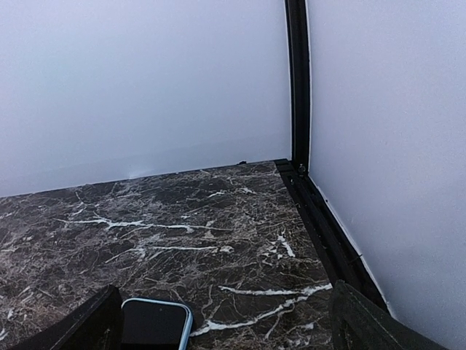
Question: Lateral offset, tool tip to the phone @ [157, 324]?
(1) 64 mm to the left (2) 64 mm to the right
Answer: (1)

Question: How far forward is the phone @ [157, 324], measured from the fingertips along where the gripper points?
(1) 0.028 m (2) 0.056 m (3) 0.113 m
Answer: (2)

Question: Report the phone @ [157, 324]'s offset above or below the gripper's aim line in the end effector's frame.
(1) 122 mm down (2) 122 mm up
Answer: (1)

